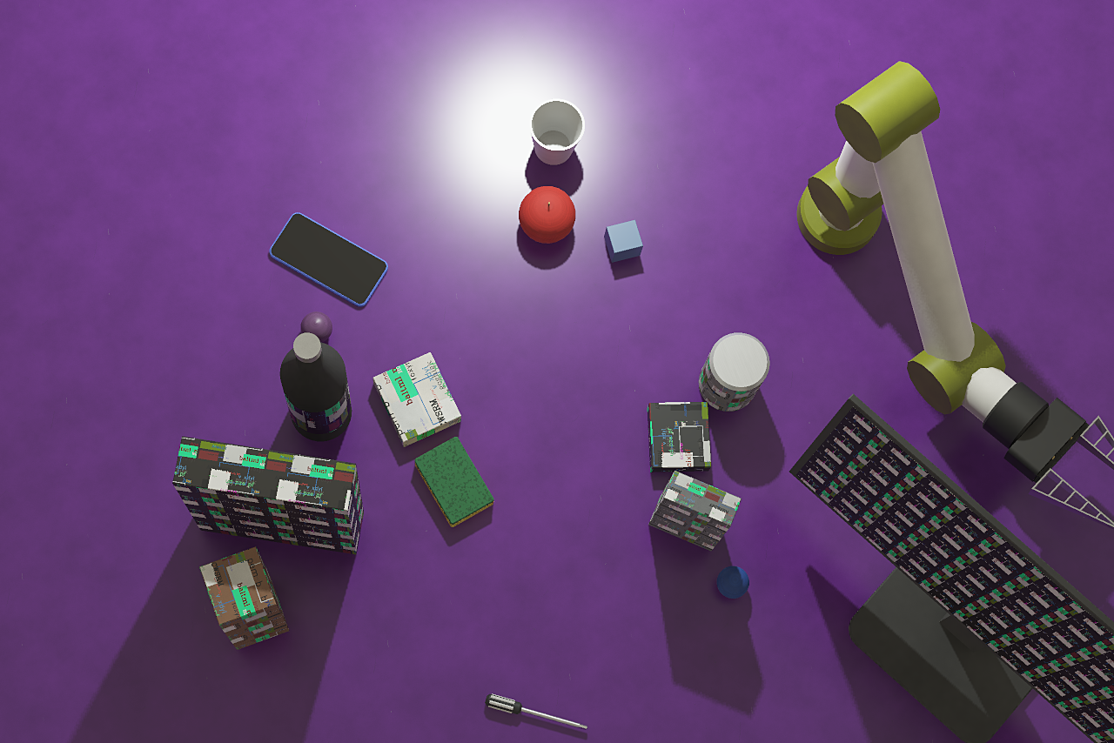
Looking through the camera, point (726,248) is about 2.57 meters away.
Taking depth into account, the bottle @ (316,389) and the ball @ (733,582) are 0.56 meters apart.
The phone @ (328,259) is at a depth of 2.53 meters.
The screwdriver @ (518,708) appears at a camera distance of 2.39 meters.
